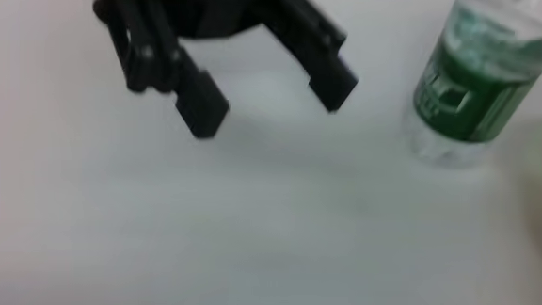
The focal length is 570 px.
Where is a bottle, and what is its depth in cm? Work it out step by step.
Pixel: (486, 73)
Edges: (442, 32), (535, 80)
Size in pixels = √((535 − 442)² + (80 − 32)²) = 105 px
True size ≈ 5.5 cm
Depth = focal length × true size ÷ size in pixels = 570 × 5.5 ÷ 105 = 29.9 cm
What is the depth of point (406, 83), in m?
0.407
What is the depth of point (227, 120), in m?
0.363
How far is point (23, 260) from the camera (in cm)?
29.3
